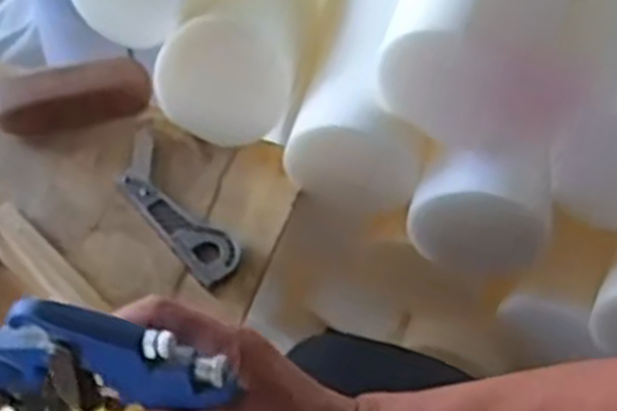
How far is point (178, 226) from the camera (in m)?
0.833
